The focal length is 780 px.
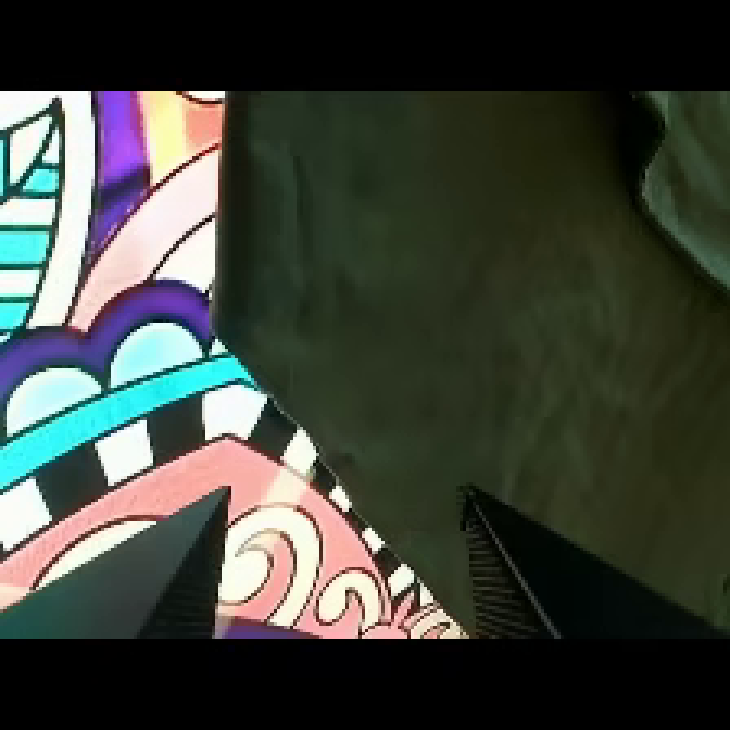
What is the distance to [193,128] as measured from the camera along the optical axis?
0.654 feet

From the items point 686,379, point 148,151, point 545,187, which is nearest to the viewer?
point 148,151

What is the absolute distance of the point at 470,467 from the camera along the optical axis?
0.971 feet

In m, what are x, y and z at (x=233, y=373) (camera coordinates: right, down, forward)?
(-0.031, -0.001, 0.227)

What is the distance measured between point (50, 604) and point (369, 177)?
6.38 inches

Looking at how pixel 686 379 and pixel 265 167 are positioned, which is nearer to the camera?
pixel 265 167

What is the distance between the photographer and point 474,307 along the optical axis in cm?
27.3

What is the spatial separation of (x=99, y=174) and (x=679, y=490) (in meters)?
0.348

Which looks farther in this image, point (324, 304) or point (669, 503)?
point (669, 503)

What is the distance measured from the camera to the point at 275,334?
223 mm

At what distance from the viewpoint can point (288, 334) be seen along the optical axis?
22.6 cm

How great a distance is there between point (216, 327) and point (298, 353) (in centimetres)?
2.7

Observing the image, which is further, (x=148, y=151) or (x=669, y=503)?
(x=669, y=503)

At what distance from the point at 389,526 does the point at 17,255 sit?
157 mm

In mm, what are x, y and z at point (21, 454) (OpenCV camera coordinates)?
(-79, 19, 193)

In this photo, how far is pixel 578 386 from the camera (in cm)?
32.8

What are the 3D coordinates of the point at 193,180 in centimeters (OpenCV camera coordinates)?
(-3.8, -5.1, 20.3)

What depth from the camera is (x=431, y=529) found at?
0.293 meters

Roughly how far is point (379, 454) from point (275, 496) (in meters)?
0.038

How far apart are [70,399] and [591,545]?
26.7 centimetres

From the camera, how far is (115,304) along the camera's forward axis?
0.199 meters

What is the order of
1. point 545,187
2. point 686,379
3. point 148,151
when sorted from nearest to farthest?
1. point 148,151
2. point 545,187
3. point 686,379

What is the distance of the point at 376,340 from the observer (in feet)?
0.813
